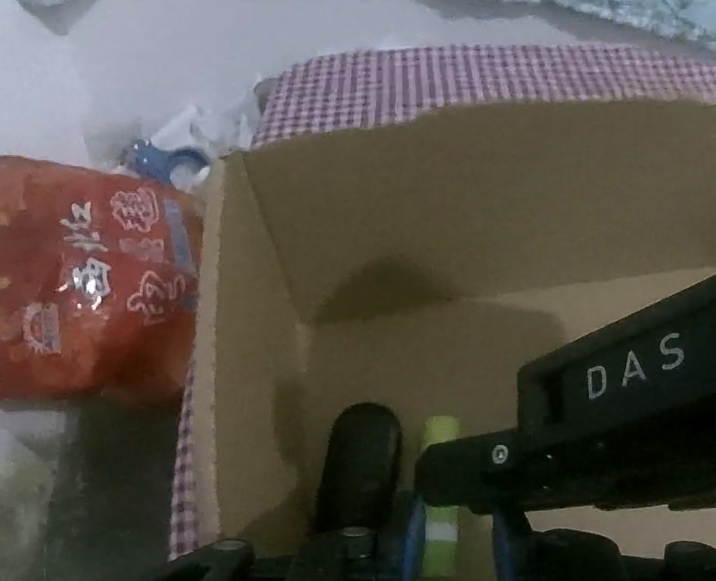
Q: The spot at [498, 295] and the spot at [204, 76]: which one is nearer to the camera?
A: spot at [498, 295]
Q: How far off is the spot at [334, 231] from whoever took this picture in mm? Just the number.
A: 219
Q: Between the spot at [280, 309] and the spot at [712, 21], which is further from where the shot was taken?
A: spot at [712, 21]
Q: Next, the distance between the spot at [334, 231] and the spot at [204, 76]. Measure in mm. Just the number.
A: 778
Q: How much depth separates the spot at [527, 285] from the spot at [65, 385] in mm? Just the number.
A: 288
